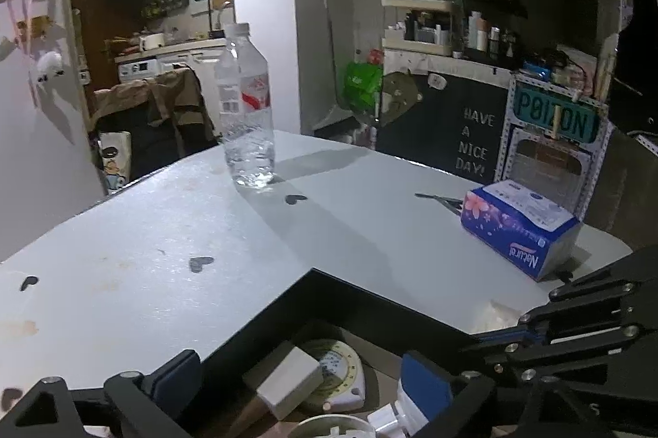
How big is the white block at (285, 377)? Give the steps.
Real size ≈ 3.4 cm
Edge pixels: (267, 356), (304, 398)
Apparent size = √((304 - 267)² + (398 - 356)²) = 56 px
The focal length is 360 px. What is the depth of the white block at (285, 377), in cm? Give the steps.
Depth = focal length · real size / apparent size = 360 · 3.4 / 56 = 21.9 cm
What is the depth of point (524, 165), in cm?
118.1
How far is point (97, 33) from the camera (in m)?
2.316
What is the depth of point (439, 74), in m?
1.288
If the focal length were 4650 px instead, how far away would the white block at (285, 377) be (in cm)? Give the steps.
Depth = focal length · real size / apparent size = 4650 · 3.4 / 56 = 282.3 cm
